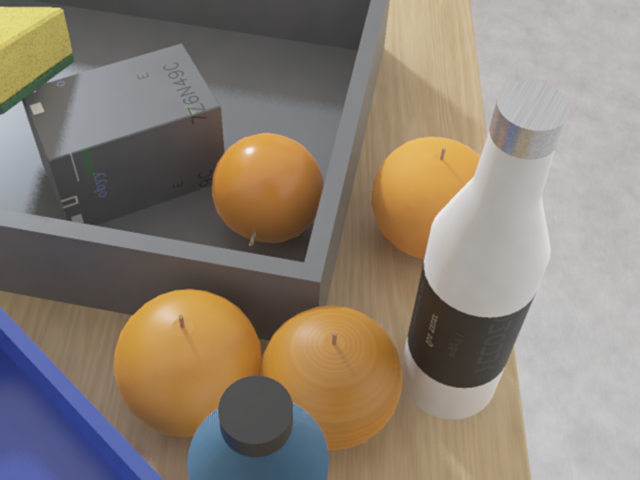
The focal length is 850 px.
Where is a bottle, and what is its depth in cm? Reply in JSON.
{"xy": [485, 259], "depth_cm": 40.0}
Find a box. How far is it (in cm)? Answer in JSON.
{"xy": [127, 135], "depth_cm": 54.6}
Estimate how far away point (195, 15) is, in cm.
72.2
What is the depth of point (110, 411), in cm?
51.3
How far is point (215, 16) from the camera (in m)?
0.72
